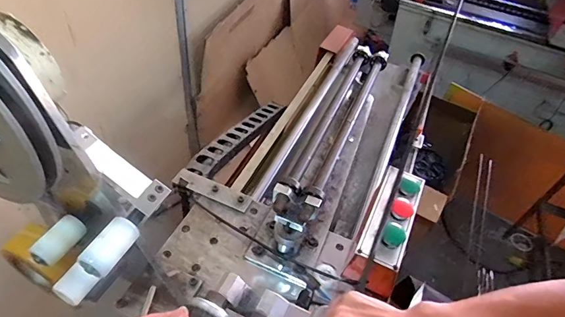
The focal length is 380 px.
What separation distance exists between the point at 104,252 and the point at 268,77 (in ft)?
5.845

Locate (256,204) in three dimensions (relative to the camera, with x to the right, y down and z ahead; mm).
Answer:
(-50, 90, 743)

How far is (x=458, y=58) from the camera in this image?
192.5 centimetres

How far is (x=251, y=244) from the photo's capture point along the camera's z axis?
0.696 m

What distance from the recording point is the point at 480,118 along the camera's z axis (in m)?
1.423

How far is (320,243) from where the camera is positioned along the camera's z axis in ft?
2.272

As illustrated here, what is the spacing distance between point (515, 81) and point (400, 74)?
100.5 centimetres

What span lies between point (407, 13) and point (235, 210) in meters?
1.727

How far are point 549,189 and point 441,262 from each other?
0.469m

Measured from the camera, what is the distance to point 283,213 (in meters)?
0.620

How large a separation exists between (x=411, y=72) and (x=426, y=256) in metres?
0.732

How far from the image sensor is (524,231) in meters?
1.582

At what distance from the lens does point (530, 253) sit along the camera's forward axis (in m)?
1.598

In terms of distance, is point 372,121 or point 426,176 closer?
point 372,121

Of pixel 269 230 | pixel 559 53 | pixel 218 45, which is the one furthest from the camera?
pixel 559 53

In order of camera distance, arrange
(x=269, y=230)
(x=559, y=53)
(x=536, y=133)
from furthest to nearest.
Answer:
(x=559, y=53) → (x=536, y=133) → (x=269, y=230)

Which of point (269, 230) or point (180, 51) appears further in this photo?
point (180, 51)

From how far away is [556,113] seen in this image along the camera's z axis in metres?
1.883

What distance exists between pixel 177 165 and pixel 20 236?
108.0cm

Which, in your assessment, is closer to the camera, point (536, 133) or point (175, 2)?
point (175, 2)

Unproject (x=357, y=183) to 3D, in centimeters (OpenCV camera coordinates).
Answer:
(18.3, 6.1, 93.2)

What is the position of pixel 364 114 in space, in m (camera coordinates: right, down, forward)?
(0.207, -0.112, 0.971)

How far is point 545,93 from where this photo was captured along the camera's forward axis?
1.843m
